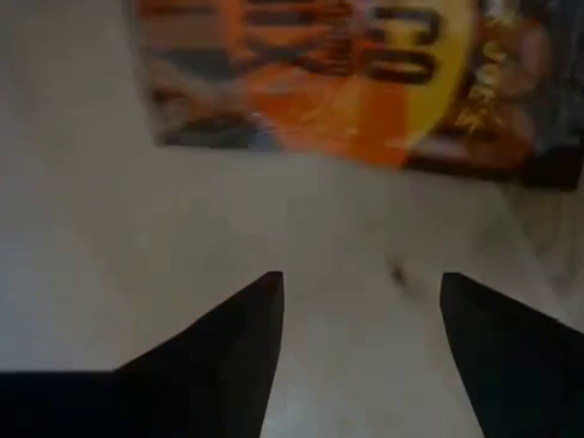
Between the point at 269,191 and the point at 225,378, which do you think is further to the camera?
the point at 269,191

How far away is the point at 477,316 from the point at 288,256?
76mm

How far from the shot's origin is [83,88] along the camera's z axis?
16.2 centimetres

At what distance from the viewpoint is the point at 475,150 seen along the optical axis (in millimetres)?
108

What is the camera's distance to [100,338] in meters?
0.200

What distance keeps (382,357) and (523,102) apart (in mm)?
95

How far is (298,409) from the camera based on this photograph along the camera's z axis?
162mm

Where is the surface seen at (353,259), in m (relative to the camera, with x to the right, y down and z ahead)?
(0.021, 0.014, 0.135)

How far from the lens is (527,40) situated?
3.77 inches

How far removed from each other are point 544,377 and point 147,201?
5.80 inches

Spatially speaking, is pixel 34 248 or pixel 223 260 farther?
pixel 34 248

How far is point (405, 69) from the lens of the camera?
109 mm

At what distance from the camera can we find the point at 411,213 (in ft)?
0.402

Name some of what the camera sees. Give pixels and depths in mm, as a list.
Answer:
- packet (370, 79): 113 mm

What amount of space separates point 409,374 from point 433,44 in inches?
4.27

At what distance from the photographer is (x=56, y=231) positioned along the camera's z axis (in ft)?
0.629

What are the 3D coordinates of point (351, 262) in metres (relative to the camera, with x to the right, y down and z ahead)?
(0.021, 0.015, 0.135)

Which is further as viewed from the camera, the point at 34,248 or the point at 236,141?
the point at 34,248
